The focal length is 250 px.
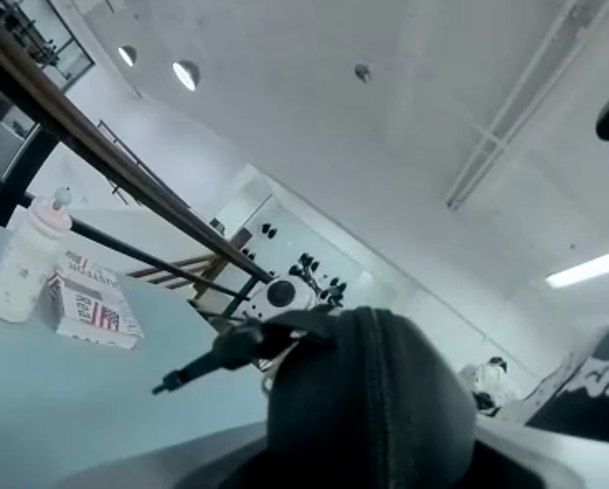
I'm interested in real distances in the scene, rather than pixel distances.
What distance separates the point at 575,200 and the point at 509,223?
1.07m

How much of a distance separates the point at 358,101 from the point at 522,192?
2.56m

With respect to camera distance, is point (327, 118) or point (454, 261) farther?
point (327, 118)

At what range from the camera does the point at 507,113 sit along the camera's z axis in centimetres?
182.6

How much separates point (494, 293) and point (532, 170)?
1.81 m

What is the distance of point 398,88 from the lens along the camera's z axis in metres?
2.78

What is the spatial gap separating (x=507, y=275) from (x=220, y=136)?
17.406ft

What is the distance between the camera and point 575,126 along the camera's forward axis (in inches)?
51.45

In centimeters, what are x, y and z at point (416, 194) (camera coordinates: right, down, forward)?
(163.7, -81.3, 349.7)

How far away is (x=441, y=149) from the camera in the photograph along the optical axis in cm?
297.7

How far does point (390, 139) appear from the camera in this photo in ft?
11.72

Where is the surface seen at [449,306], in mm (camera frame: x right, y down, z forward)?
(1985, 821, 2945)

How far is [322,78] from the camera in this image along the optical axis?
11.668 feet

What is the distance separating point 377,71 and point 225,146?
2993 mm

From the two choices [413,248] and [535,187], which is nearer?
[535,187]

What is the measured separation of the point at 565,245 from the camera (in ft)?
6.58

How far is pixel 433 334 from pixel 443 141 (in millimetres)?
2669

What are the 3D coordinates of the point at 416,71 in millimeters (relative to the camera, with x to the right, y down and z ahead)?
(1124, -2035, 2442)

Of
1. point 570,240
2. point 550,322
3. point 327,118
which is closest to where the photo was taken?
point 570,240

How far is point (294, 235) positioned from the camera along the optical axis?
5.69 metres

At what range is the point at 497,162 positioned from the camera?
2204 mm

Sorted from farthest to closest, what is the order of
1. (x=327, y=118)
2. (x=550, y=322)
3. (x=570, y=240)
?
(x=327, y=118) → (x=550, y=322) → (x=570, y=240)

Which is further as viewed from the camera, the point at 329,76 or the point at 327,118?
the point at 327,118
